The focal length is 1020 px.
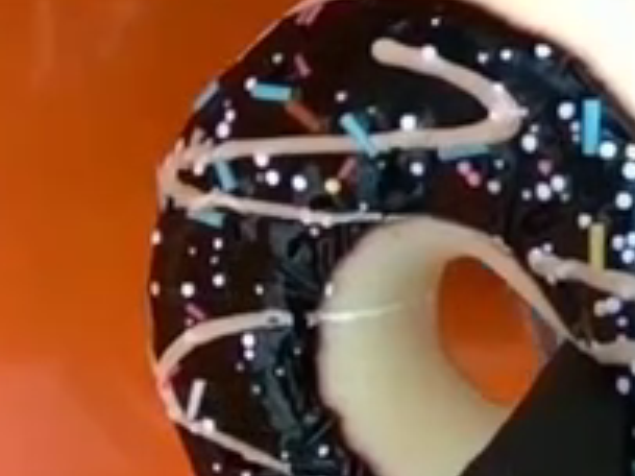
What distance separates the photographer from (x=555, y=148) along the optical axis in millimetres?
89

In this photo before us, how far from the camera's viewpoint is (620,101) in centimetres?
8.8

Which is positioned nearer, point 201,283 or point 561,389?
point 561,389

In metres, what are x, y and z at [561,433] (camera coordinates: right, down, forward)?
(0.019, 0.015, 0.078)

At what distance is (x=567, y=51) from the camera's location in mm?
90

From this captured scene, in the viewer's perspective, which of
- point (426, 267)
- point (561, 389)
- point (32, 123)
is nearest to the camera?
point (561, 389)

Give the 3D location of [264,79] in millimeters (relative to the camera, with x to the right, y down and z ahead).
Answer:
(-5, -16, 105)

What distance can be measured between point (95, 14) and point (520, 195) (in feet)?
0.24

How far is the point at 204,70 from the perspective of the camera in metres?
0.15

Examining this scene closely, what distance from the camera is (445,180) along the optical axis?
3.76 inches

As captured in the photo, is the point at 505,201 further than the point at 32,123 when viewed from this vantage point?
No

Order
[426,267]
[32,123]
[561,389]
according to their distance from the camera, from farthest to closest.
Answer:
[32,123]
[426,267]
[561,389]

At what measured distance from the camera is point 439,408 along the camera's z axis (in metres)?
0.11

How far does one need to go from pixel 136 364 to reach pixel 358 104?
69 millimetres

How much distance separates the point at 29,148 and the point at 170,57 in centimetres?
2.2

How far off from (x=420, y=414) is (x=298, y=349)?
0.01m

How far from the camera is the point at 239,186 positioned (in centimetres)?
10.8

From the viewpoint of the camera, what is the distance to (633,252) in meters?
0.09

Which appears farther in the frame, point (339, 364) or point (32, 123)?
point (32, 123)

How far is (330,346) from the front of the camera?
10.9cm

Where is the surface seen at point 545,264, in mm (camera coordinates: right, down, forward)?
(21, 2, 91)

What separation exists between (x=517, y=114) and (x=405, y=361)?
33 millimetres
